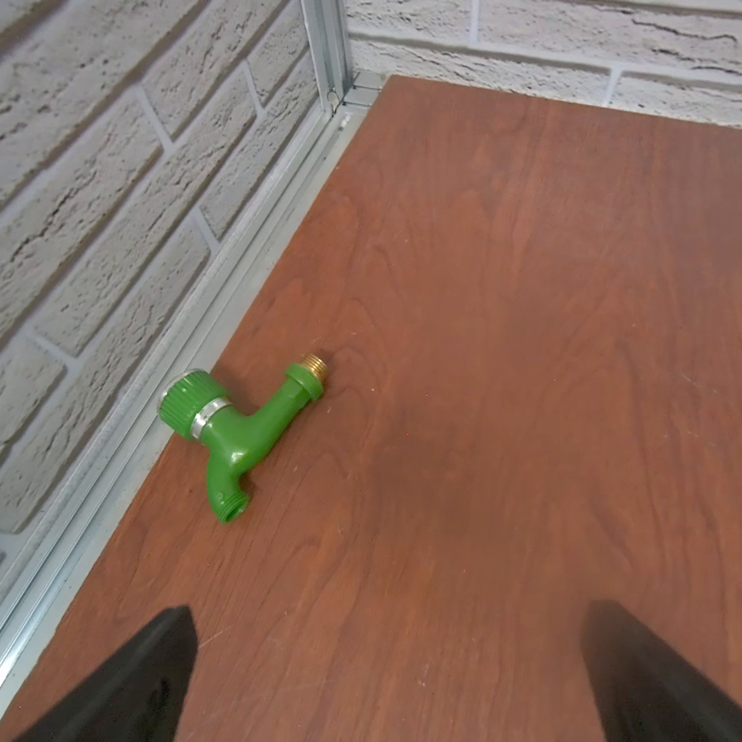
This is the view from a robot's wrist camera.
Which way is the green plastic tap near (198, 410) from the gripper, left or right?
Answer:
left
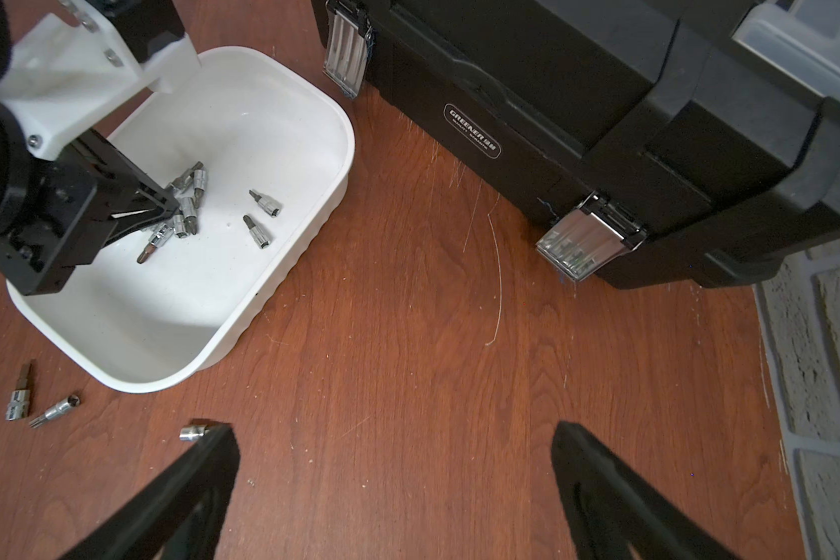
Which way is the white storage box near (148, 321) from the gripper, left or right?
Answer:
left
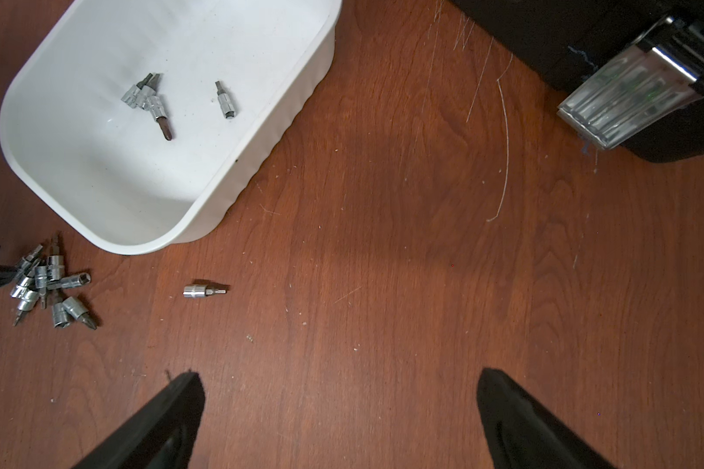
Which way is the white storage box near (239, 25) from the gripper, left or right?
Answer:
left
